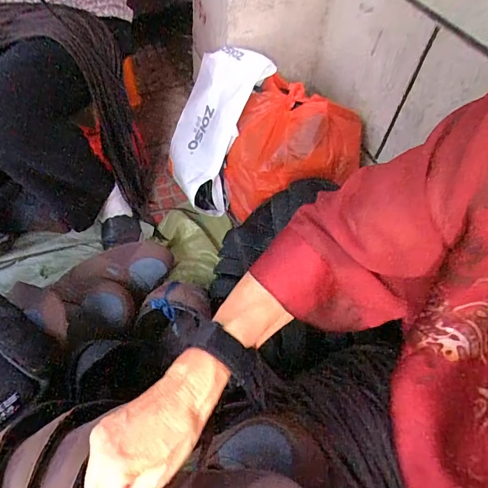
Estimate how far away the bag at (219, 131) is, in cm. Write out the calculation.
Edge pixels: (249, 49), (192, 207)
Actual size ≈ 37.7 cm
Apparent size = sqrt((249 - 192)^2 + (207 - 49)^2) = 168 px
Focal length ≈ 400 px
Distance = focal length * actual size / apparent size = 400 * 37.7 / 168 = 89.8 cm
